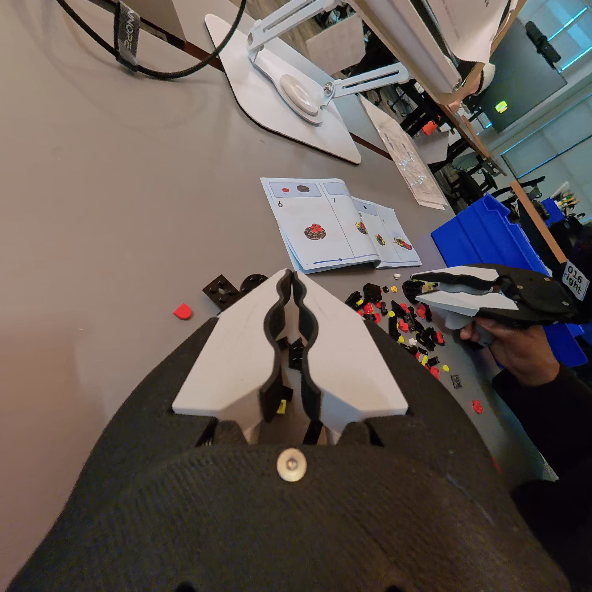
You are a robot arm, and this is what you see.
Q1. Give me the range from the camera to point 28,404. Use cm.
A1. 9.5 centimetres.

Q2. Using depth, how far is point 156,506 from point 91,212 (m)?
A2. 0.150 metres.

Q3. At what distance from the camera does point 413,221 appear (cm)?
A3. 45.1 centimetres.

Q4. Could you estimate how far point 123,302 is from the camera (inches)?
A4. 5.0 inches.

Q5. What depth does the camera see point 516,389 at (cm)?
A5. 34.9 centimetres.

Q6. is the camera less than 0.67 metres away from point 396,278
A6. Yes.

